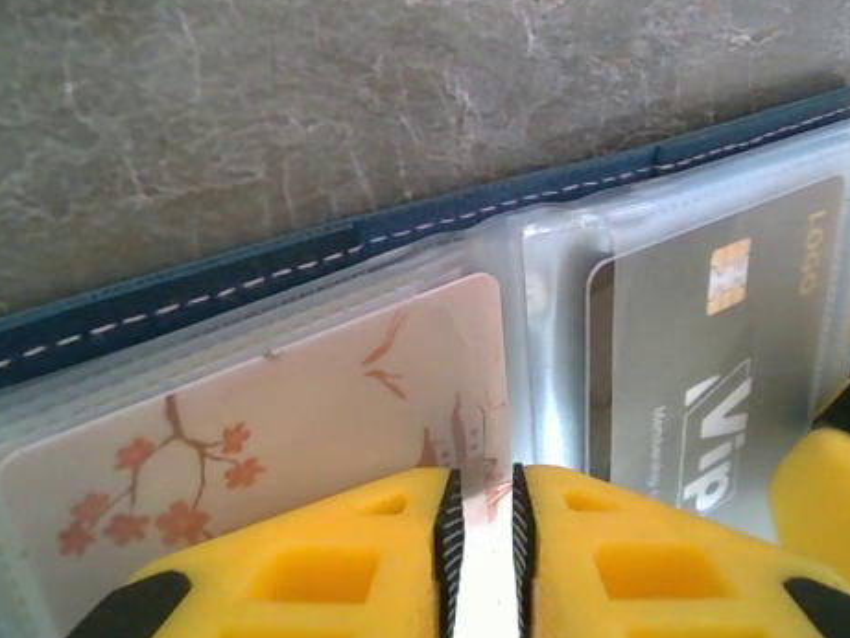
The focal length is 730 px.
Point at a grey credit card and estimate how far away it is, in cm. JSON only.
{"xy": [701, 319], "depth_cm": 10.7}
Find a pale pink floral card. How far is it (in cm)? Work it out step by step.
Location: (395, 389)
Endpoints: (15, 535), (503, 378)
Size in pixels = √((503 - 15)² + (535 - 378)²) = 513 px
Actual size ≈ 5.3 cm
Distance from the camera = focal length × actual size / size in pixels = 730 × 5.3 / 513 = 7.5 cm
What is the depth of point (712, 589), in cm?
6.6
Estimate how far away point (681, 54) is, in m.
0.10
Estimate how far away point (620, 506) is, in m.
0.08
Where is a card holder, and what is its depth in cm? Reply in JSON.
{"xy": [502, 260], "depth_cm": 8.9}
